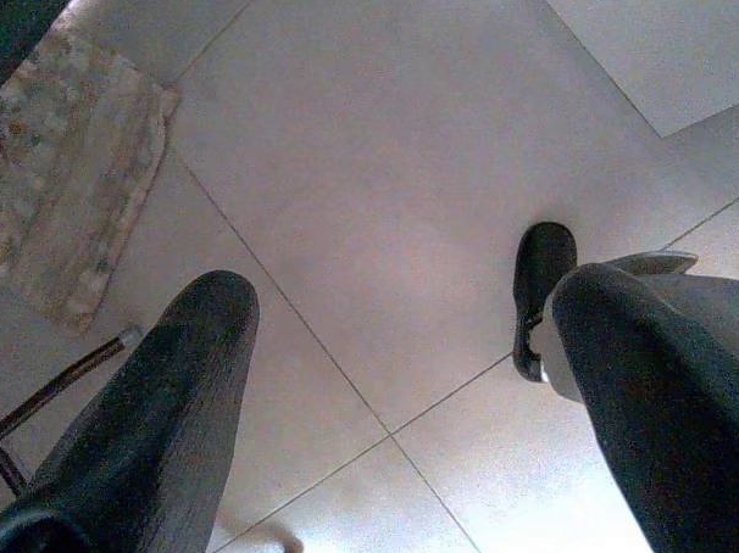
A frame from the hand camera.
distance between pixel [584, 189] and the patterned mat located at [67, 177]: 65.2cm
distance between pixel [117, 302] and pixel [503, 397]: 53.0cm
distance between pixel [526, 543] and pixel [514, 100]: 54.1cm
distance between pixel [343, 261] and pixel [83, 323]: 36.7cm
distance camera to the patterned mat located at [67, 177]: 65.7cm
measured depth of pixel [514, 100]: 56.6cm
